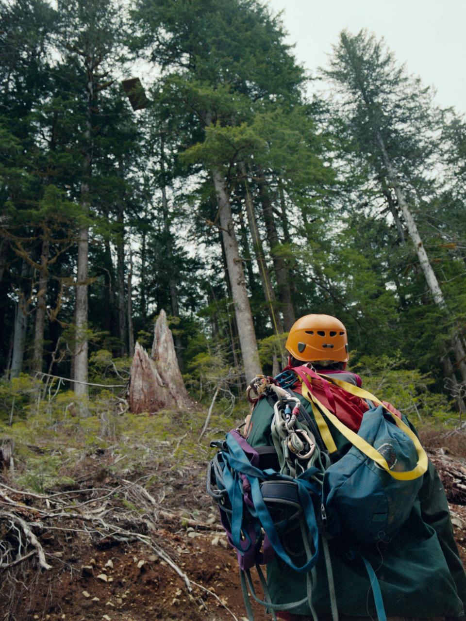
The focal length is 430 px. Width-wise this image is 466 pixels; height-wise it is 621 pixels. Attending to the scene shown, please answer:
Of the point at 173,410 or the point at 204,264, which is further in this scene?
the point at 204,264

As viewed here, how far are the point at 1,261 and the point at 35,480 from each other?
48.1ft

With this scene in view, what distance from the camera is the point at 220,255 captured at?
2061cm

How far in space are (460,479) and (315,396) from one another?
473 cm

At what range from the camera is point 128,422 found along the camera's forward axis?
30.0 ft

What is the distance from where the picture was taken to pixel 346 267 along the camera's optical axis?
46.4ft

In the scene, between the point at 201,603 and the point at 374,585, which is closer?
the point at 374,585

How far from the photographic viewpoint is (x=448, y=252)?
17.8m

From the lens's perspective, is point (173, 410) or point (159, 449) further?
point (173, 410)

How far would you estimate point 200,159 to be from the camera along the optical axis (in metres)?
14.2

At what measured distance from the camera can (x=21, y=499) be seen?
13.3 ft

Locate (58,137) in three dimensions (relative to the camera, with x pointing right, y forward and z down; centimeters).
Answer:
(-736, 1798, -732)

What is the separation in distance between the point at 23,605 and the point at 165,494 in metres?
2.20

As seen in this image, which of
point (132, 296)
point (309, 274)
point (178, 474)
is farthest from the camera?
point (132, 296)

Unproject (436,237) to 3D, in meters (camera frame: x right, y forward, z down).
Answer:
(8.67, 18.16, -3.11)

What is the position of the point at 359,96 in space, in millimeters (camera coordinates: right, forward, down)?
(6161, 20688, -10403)

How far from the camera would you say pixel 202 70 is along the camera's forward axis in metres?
15.2

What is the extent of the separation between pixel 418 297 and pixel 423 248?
214cm

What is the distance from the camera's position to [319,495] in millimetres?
1939

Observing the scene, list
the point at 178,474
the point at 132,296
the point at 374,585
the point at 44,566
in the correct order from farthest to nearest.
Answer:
the point at 132,296 > the point at 178,474 > the point at 44,566 > the point at 374,585

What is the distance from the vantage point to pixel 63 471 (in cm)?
539

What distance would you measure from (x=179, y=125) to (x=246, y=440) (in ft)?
52.9

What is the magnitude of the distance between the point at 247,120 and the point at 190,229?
4917 mm
